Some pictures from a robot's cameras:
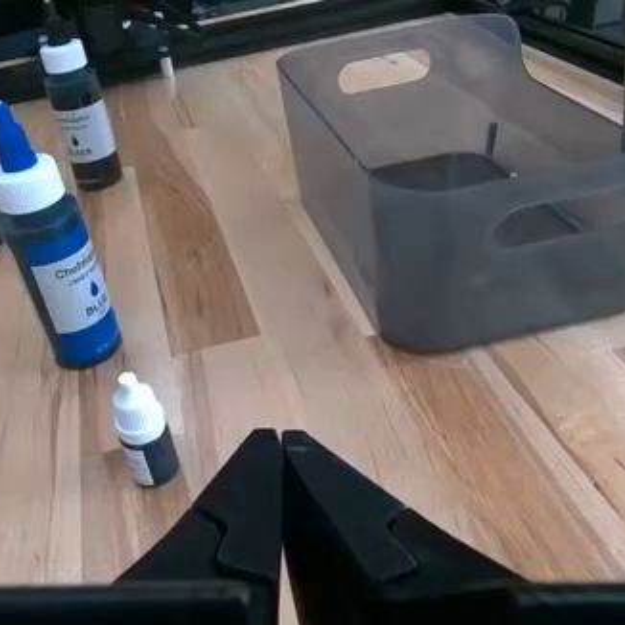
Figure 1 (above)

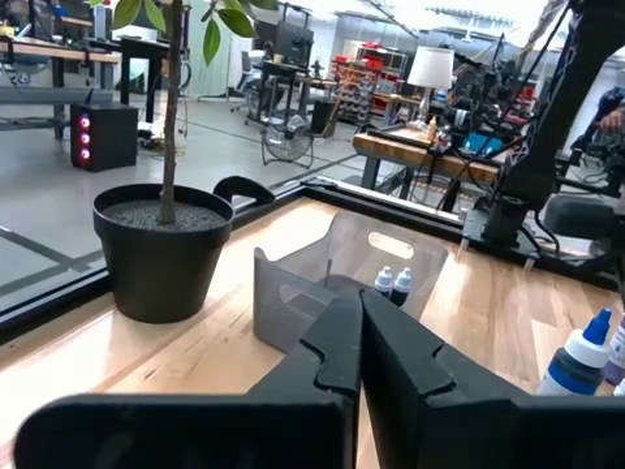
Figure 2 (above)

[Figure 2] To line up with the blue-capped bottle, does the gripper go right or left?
right

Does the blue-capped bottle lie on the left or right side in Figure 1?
left

